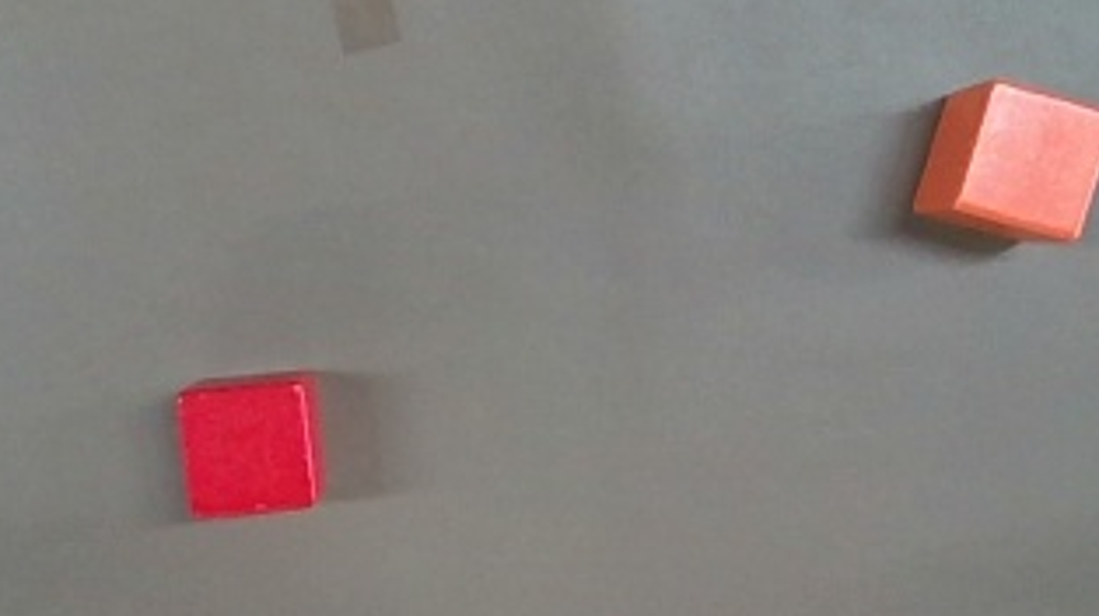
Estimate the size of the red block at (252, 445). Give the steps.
Actual span ≈ 5.3 cm
Edges: (182, 452), (321, 439)
Span in pixels = √((321 - 182)² + (452 - 439)²) = 140 px
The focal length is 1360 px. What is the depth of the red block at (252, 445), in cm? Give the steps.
Distance from the camera = focal length × actual span / span in pixels = 1360 × 5.3 / 140 = 51.5 cm
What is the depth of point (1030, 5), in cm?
53.1
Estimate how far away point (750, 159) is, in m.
0.541
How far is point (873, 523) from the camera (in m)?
0.562
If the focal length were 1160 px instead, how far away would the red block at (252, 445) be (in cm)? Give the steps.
Distance from the camera = focal length × actual span / span in pixels = 1160 × 5.3 / 140 = 43.9 cm
